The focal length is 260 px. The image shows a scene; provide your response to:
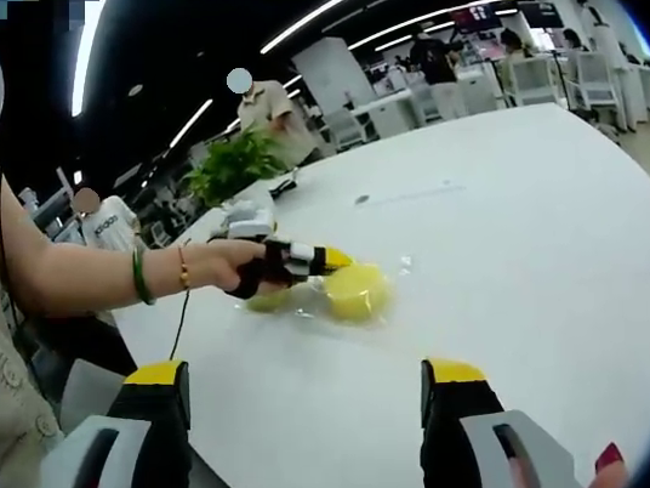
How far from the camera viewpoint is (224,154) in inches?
30.63

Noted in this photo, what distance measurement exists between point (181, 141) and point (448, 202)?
6008 millimetres

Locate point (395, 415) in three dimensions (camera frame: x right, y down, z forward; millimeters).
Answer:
(68, 153, 188)

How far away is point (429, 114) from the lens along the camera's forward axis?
8.506 feet

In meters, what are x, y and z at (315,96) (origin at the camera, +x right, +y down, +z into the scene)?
(-0.148, -3.371, 5.181)

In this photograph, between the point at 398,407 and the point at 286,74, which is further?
the point at 286,74

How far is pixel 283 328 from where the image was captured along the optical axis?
1.205 feet

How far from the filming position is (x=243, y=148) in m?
0.804

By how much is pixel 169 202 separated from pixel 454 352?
6.061m

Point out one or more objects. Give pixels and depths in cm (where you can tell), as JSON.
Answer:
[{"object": "pale yellow-green block", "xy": [266, 301]}, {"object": "rounder yellow block", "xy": [358, 289], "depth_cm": 30.3}, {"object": "wide white table", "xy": [496, 244], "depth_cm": 28.9}, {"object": "potted plant", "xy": [235, 165], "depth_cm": 79.7}]

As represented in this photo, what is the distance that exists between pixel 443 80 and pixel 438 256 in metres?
2.677

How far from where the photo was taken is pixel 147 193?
15.418 ft

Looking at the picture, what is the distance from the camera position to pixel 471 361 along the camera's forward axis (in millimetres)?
195

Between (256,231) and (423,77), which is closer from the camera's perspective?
(256,231)

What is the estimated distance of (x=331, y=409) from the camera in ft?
0.727

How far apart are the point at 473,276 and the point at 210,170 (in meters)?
0.814

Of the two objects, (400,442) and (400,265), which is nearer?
(400,442)

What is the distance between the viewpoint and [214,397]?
29.6cm
